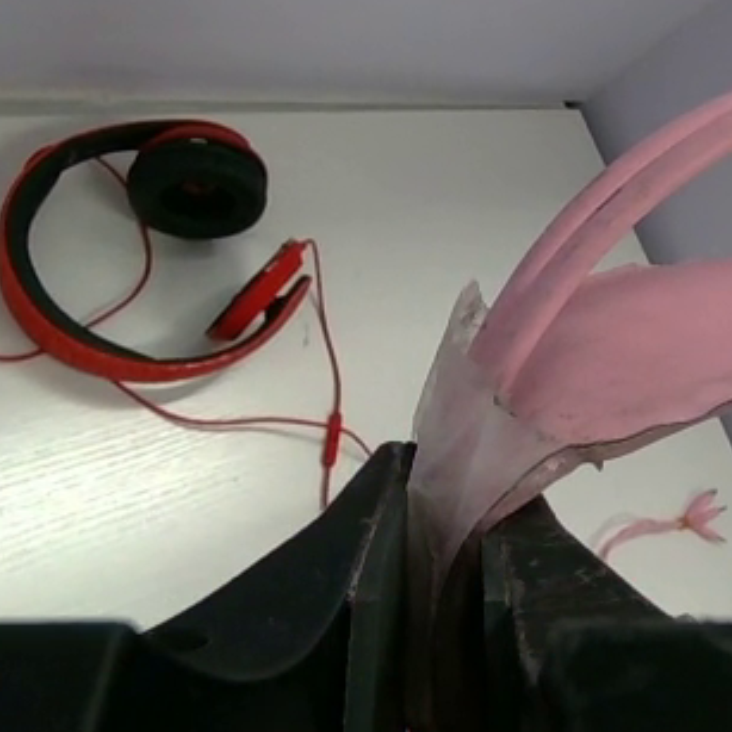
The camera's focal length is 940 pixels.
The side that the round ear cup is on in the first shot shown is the left.
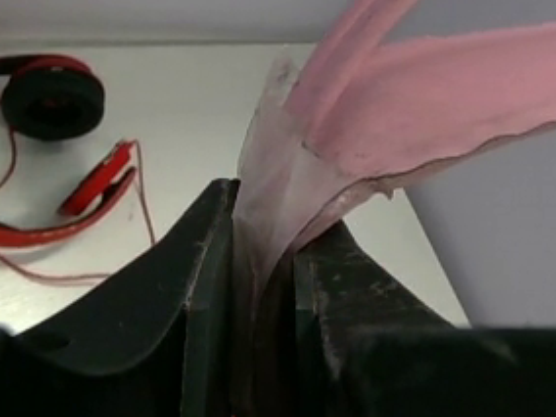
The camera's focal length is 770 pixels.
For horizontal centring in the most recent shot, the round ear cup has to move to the right.
